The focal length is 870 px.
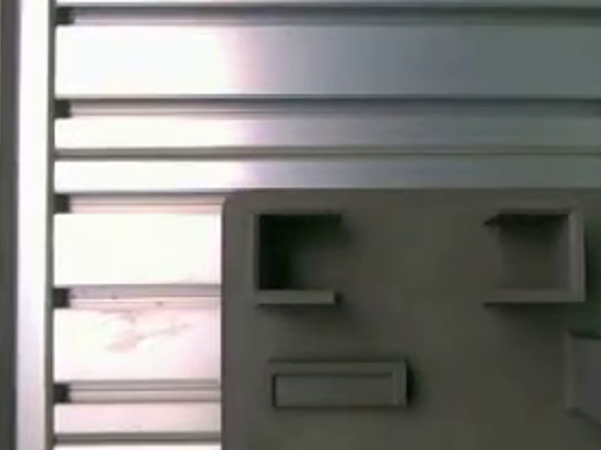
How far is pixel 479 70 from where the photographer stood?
36.8cm

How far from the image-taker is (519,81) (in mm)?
367

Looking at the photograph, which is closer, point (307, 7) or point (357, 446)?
point (357, 446)

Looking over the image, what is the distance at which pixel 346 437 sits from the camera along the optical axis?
13.88 inches

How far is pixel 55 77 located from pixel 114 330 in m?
0.110

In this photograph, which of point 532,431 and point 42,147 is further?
point 42,147

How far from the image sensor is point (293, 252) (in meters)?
0.361

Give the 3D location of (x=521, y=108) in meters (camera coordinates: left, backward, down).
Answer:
(-0.095, -0.367, -0.050)

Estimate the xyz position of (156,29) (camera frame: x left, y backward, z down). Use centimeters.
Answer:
(6.0, -37.8, -8.3)

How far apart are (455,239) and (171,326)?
12.4 cm

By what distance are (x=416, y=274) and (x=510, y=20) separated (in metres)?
0.117

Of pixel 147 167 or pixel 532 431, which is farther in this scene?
pixel 147 167

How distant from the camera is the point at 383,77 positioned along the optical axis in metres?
0.371

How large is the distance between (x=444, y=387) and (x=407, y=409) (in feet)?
0.058

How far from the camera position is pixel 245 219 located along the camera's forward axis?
32.4 cm

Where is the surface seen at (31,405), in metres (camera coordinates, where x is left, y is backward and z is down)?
(0.111, -0.368, 0.075)

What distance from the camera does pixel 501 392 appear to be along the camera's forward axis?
13.82 inches

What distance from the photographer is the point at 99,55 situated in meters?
0.379

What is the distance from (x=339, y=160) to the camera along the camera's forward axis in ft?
1.212

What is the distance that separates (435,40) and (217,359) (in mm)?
164

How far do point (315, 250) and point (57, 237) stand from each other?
108 mm
